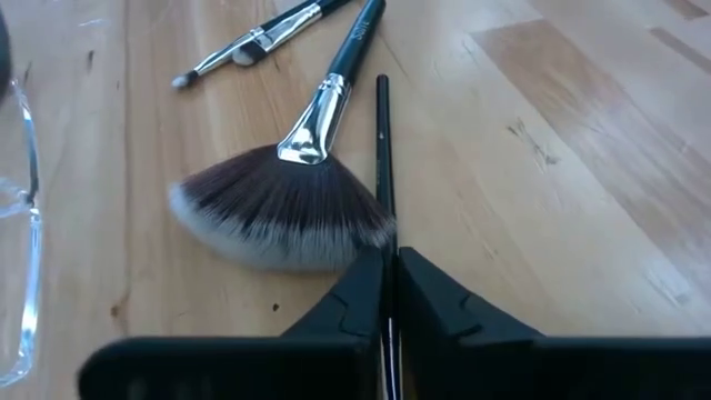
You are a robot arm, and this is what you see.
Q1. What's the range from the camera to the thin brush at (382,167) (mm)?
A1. Approximately 132 mm.

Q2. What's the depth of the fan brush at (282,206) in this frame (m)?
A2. Depth: 0.114 m.

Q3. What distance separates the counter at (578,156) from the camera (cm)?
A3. Around 13.9 cm.

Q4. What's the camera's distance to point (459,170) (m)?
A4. It's roughly 0.135 m from the lens.

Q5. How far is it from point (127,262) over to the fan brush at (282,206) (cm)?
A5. Just about 5.4 cm.

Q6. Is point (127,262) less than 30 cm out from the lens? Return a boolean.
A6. True

